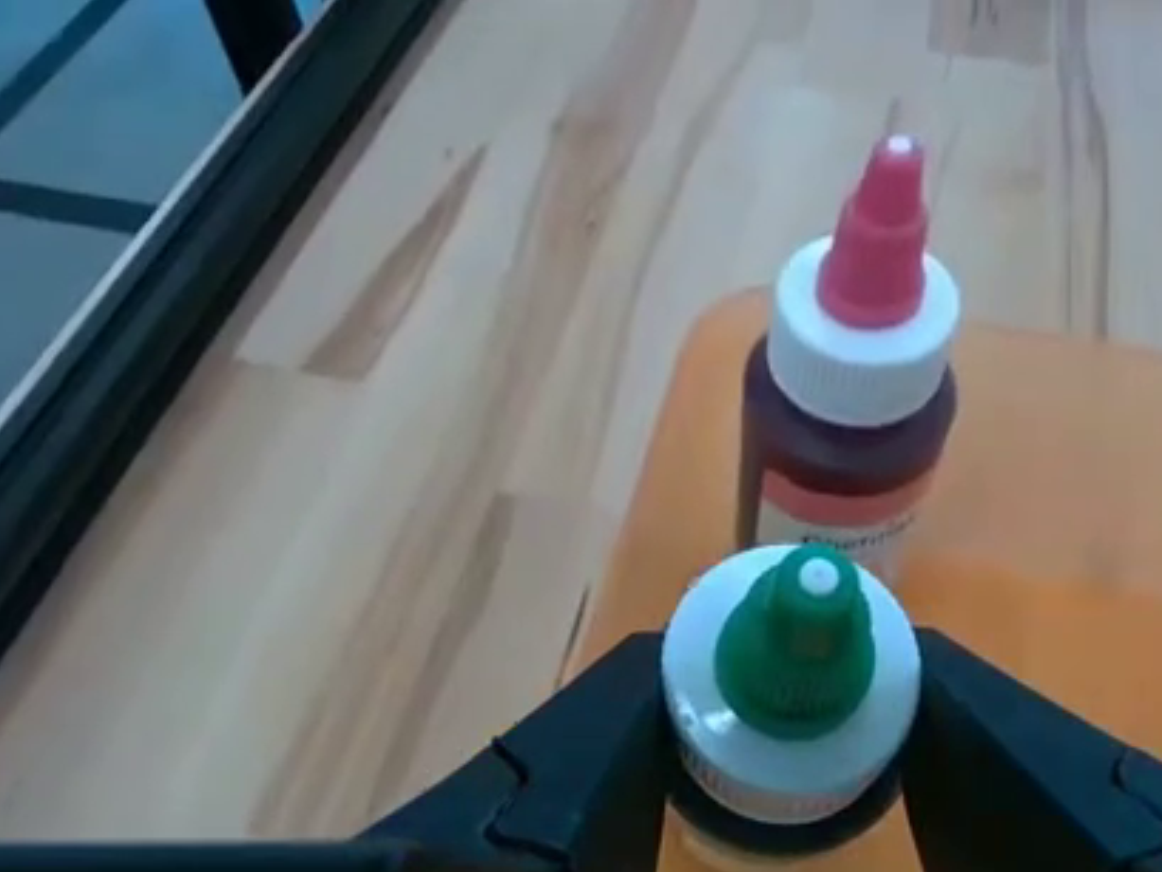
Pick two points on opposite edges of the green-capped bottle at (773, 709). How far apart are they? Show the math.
Real size ≈ 2.4 cm
Edges: (672, 720), (915, 696)
Apparent size = √((915 - 672)² + (720 - 696)²) = 244 px
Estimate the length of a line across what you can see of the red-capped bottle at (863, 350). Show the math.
Real size ≈ 2.6 cm
Edges: (771, 330), (946, 368)
Apparent size = √((946 - 771)² + (368 - 330)²) = 179 px
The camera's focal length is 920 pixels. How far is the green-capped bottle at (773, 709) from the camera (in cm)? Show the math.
Distance = focal length × real size / apparent size = 920 × 2.4 / 244 = 9.0 cm
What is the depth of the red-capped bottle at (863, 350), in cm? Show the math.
Distance = focal length × real size / apparent size = 920 × 2.6 / 179 = 13.4 cm
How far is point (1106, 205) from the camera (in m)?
0.288
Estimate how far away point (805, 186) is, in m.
0.292
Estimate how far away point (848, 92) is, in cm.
31.9
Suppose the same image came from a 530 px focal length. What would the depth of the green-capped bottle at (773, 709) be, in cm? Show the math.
Distance = focal length × real size / apparent size = 530 × 2.4 / 244 = 5.2 cm
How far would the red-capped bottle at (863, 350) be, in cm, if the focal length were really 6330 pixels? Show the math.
Distance = focal length × real size / apparent size = 6330 × 2.6 / 179 = 91.9 cm
